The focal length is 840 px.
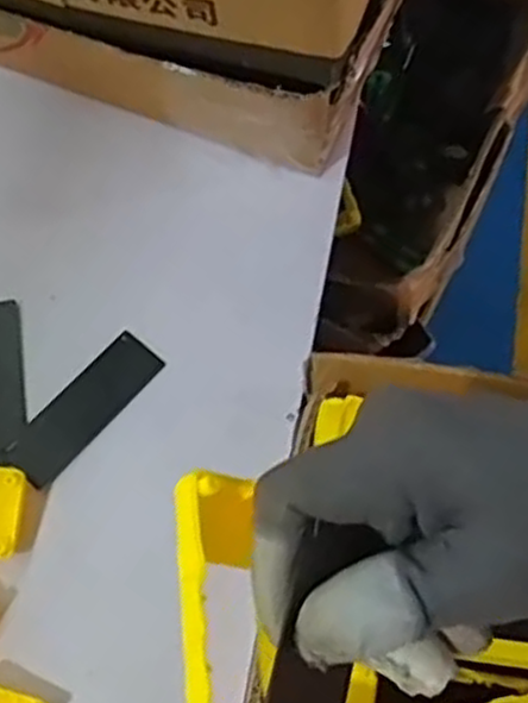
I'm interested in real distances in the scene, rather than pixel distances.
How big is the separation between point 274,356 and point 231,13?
0.589 feet

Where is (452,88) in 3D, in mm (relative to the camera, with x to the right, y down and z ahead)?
(179, -255, 810)

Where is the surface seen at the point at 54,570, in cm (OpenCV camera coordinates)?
(-10.5, 10.7, 41.2)

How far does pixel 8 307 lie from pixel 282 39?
0.673 ft

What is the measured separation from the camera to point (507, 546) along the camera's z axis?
0.238 metres

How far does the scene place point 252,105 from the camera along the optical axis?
17.34 inches

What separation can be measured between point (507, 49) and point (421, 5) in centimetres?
9.4

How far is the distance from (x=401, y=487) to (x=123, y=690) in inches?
8.97

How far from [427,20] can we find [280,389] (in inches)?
19.77

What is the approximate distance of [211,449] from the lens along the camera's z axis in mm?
452

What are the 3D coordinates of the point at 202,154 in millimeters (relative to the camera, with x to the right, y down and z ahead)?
(-38, -120, 498)

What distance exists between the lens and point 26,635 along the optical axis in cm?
39.9

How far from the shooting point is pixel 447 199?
71.8 cm

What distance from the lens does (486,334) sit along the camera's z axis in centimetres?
122.8

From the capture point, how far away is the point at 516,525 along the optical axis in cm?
23.9

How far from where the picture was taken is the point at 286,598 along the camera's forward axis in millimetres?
236

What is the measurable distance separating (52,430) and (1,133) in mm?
193

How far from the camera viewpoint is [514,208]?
1250 millimetres
